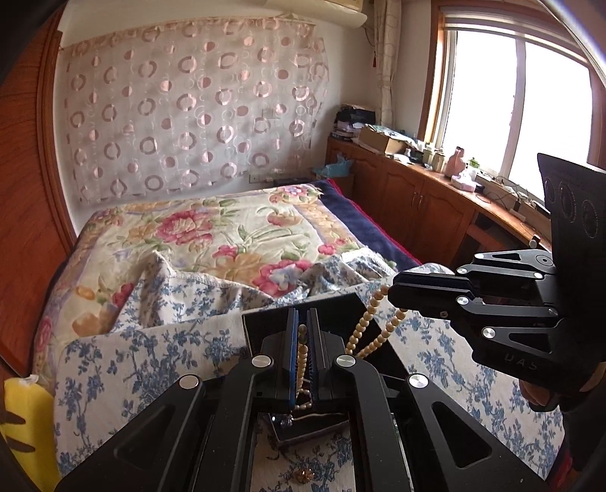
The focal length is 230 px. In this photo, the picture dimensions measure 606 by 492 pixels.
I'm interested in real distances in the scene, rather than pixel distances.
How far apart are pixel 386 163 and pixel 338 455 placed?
1696mm

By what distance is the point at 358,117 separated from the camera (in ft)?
5.756

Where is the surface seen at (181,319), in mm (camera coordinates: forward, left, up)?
(554, 326, -168)

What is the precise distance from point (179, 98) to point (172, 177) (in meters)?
0.656

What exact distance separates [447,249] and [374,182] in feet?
2.511

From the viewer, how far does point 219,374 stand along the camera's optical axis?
8.42 inches

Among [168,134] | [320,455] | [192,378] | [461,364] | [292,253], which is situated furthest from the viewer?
[168,134]

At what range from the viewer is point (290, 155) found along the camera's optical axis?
1.945m

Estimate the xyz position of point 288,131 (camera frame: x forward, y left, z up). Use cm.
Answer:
(180.6, 12.8, 108.6)

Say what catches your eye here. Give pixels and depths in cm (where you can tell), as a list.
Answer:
- necklace (302, 358)
- blue-flowered cloth (152, 356): 21.2 cm
- wooden cabinet (417, 196): 134.3 cm
- double strand (360, 327)
- small gold ornament (303, 475)
- floral blanket (212, 230): 94.3 cm

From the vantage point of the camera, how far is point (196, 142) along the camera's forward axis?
1544 millimetres

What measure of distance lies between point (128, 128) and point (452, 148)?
257.2 centimetres

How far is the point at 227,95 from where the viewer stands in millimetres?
1426

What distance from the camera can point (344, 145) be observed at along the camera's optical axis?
6.074 ft

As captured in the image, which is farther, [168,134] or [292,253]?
[168,134]

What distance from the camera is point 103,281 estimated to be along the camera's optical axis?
0.586 meters

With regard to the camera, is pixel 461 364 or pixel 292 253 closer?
pixel 461 364

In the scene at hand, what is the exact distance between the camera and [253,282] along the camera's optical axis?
27.88 inches
